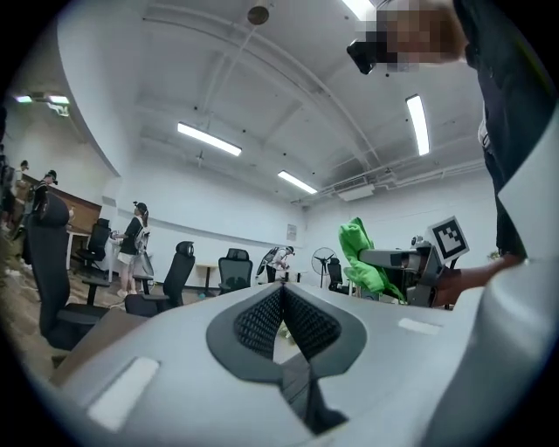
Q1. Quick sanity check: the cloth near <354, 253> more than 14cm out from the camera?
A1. yes

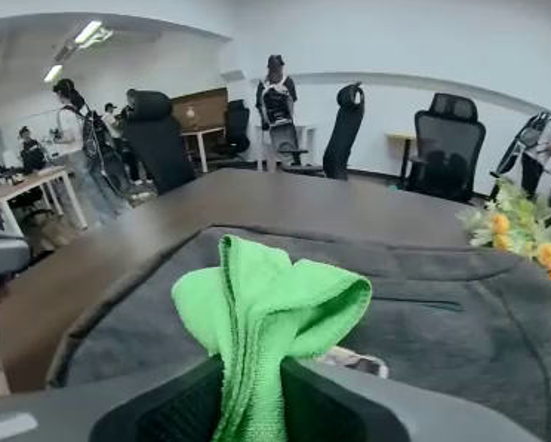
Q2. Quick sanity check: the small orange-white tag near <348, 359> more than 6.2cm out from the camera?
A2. yes

